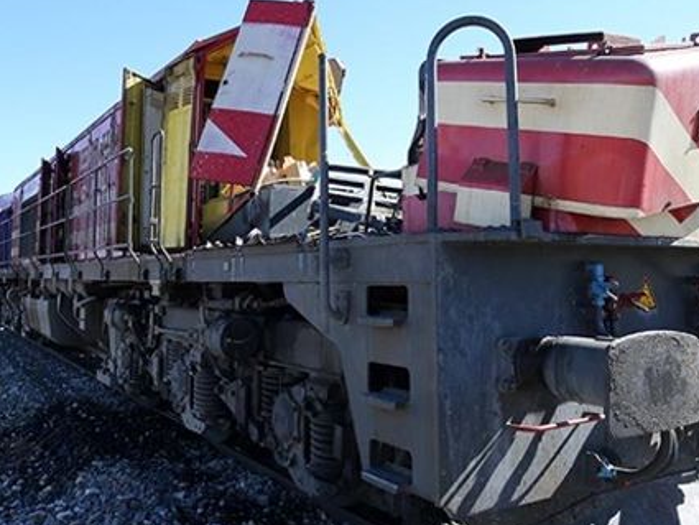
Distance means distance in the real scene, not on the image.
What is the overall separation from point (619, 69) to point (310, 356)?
2.47 m

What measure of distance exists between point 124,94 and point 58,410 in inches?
149

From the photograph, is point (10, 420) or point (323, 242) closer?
point (323, 242)

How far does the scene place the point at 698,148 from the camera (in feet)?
11.9

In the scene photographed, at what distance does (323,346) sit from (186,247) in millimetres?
2643

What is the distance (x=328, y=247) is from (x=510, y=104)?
1.21 meters

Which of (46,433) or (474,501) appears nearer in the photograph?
(474,501)

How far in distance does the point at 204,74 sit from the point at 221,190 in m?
1.18

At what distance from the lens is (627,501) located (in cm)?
409

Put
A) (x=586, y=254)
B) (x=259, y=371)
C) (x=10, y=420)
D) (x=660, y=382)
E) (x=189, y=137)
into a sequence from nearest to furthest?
1. (x=660, y=382)
2. (x=586, y=254)
3. (x=259, y=371)
4. (x=189, y=137)
5. (x=10, y=420)

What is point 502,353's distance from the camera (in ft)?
11.0

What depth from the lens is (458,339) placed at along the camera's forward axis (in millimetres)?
3249

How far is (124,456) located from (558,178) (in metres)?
4.85

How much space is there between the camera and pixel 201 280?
5.35 m

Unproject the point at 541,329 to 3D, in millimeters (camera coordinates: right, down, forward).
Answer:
(881, 303, 3484)

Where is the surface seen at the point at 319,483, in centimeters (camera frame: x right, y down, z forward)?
(-18, 130, 449)

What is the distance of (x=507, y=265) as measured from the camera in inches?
133

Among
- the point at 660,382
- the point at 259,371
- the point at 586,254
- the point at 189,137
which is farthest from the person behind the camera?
the point at 189,137

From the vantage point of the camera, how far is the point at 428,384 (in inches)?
129

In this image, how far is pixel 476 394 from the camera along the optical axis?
3.31m

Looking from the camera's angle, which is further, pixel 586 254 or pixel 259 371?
pixel 259 371

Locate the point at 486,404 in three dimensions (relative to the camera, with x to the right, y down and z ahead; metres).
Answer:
(0.59, 0.61, 3.33)

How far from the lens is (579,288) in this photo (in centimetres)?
365
